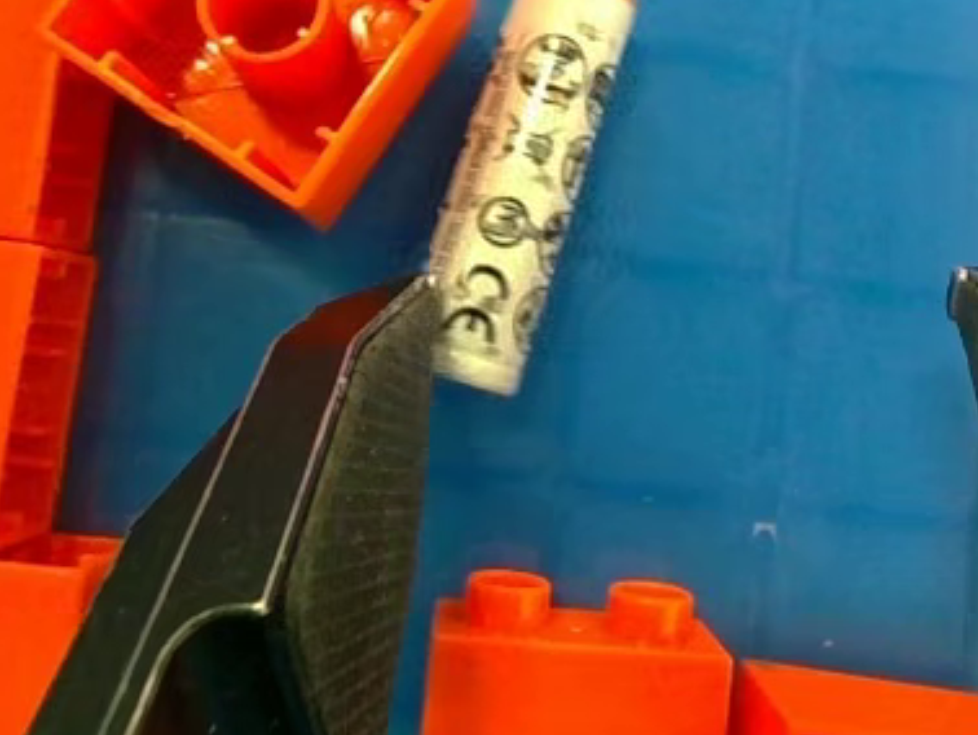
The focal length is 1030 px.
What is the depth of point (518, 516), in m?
0.119
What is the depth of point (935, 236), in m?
0.131
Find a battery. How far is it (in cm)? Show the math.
Position in the image: (531, 177)
Opposite edges: (462, 154), (580, 192)
Apparent size = √((580 - 462)² + (192 - 154)²) = 124 px
Physical size ≈ 1.4 cm
Distance = focal length × physical size / apparent size = 1030 × 1.4 / 124 = 11.6 cm
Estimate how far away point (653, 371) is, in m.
0.123
